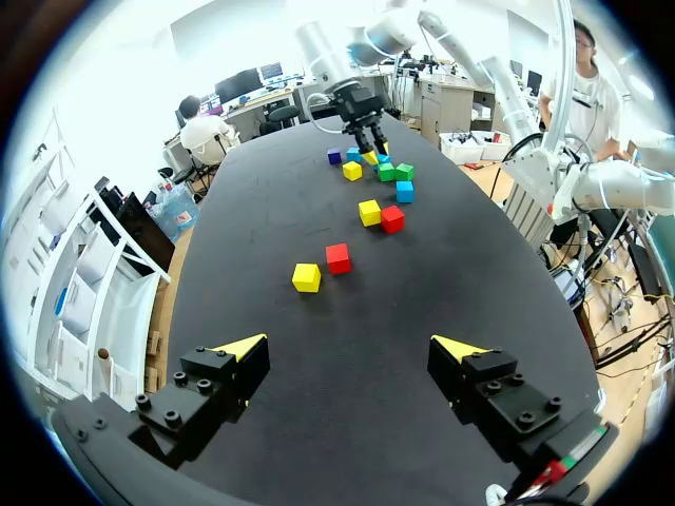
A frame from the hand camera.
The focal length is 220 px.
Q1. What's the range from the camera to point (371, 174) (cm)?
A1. 48 cm

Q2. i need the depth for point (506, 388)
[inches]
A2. 2 in

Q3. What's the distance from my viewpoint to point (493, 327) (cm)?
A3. 24 cm

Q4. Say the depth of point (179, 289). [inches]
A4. 14 in

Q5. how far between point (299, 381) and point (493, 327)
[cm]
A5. 26 cm

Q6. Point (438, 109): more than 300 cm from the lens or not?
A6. no

